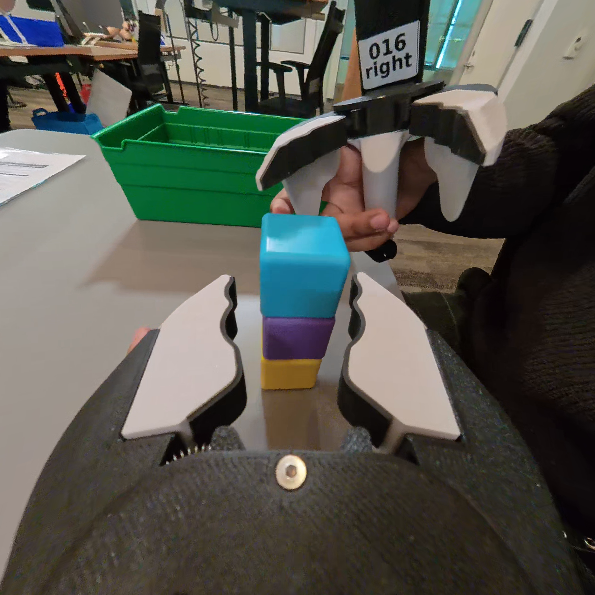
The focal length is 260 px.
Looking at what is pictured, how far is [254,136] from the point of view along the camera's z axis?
453 millimetres

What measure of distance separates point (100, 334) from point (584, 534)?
1.336 ft

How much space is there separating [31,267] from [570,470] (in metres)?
0.515

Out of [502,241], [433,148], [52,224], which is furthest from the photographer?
[502,241]

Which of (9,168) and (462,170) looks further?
(9,168)

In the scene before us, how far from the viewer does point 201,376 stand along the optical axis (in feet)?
0.242

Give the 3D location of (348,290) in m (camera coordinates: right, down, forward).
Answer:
(0.058, -0.009, 0.292)

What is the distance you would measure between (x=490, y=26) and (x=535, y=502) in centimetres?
411.8

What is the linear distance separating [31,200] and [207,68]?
645.9cm

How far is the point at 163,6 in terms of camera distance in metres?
3.092

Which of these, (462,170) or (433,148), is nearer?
(462,170)

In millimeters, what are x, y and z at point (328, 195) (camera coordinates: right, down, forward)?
(26, -86, 216)

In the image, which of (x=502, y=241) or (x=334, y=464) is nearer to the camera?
(x=334, y=464)

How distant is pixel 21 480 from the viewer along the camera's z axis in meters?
0.145

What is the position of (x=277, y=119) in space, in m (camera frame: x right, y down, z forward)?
(-0.034, -0.305, 0.440)

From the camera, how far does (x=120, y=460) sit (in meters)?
0.055

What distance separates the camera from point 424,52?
0.580 feet

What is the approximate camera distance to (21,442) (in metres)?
0.158

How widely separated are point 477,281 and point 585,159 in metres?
0.173

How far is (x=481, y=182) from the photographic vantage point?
0.866ft

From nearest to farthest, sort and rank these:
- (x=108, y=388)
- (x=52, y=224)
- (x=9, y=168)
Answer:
(x=108, y=388) → (x=52, y=224) → (x=9, y=168)

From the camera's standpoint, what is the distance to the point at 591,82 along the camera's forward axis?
81.96 inches

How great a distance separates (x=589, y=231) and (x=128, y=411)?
0.341m
